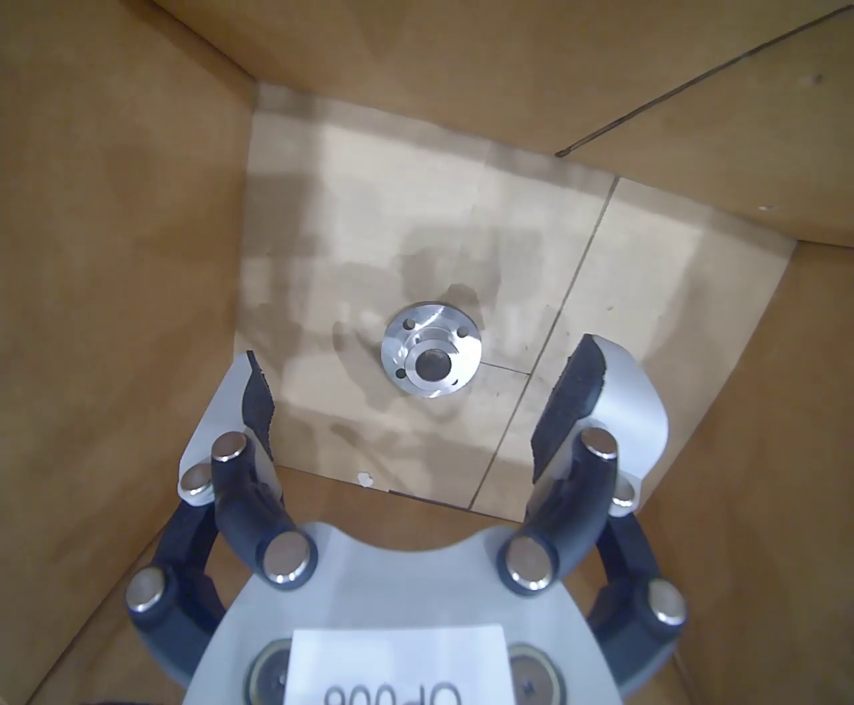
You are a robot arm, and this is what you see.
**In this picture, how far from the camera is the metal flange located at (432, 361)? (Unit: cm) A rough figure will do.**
18

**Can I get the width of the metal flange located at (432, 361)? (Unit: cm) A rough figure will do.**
6

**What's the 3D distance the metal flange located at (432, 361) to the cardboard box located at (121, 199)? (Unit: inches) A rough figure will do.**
6

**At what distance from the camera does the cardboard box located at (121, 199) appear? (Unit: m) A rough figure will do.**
0.09

